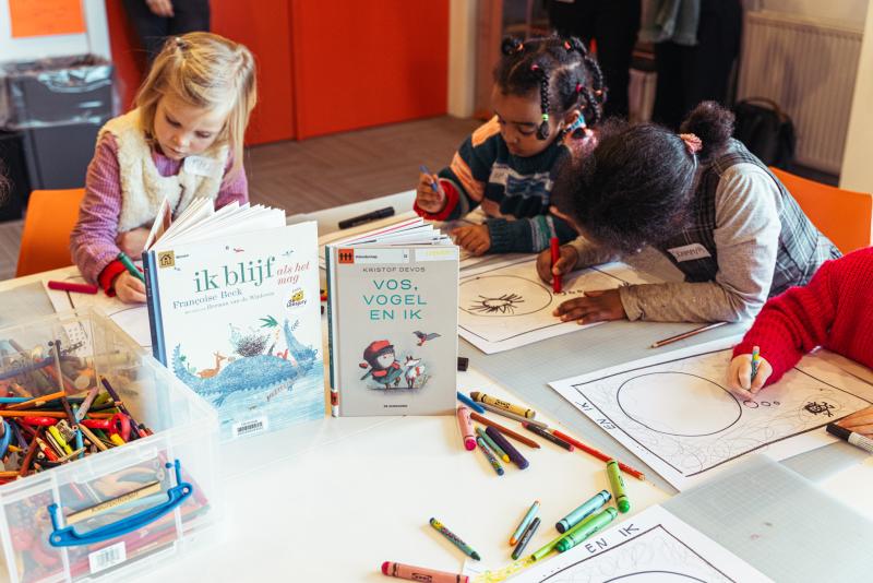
Distance of the colored pencil @ x=598, y=454 from the lens?
(1) 3.34 meters
(2) 1.67 meters
2
